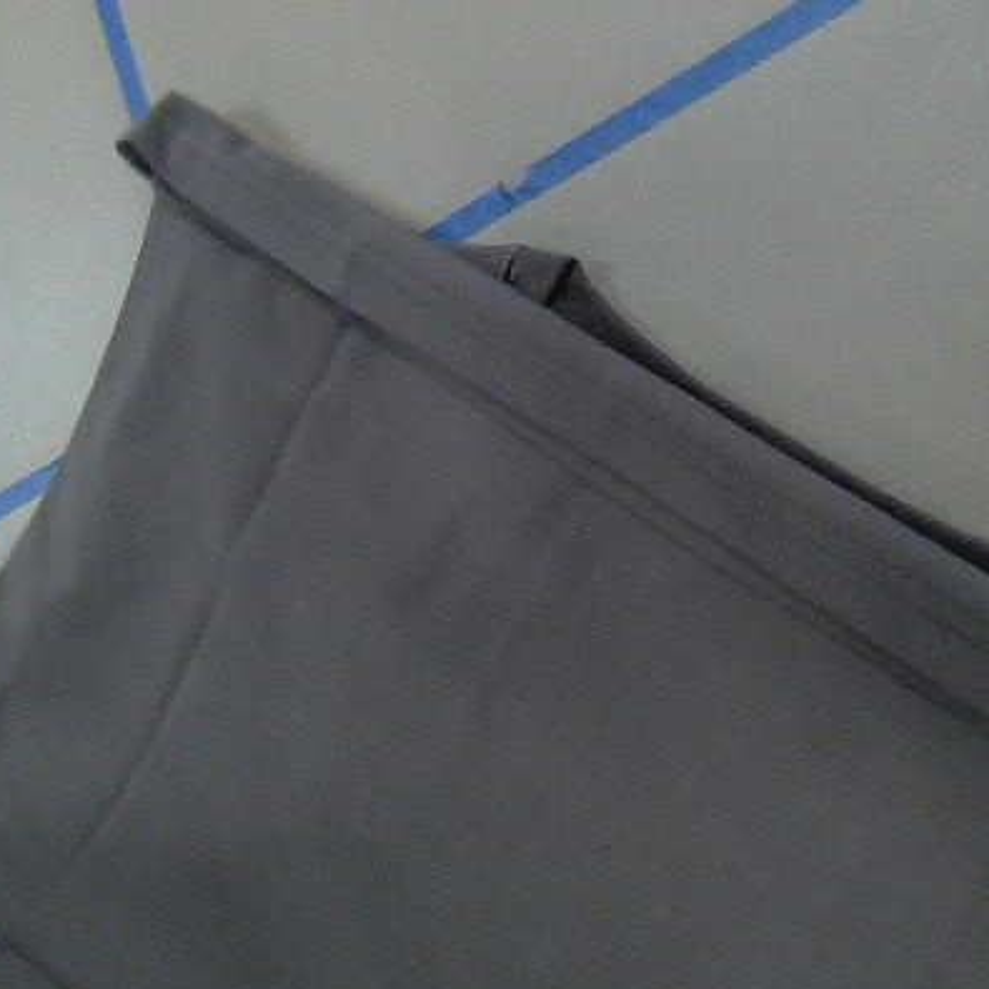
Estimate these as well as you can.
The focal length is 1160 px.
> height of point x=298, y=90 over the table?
0.0 centimetres.
